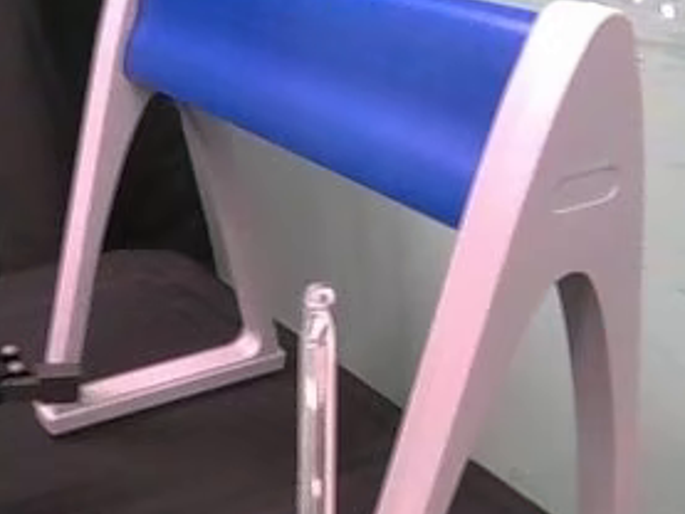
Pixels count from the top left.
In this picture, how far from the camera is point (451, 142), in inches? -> 13.0 inches
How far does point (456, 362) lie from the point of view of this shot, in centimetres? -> 31.4 centimetres
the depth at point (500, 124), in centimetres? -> 30.4 centimetres
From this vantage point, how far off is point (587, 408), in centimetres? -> 38.3 centimetres
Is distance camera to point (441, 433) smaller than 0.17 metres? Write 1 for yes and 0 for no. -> 0
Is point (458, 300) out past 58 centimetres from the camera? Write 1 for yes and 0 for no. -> 0
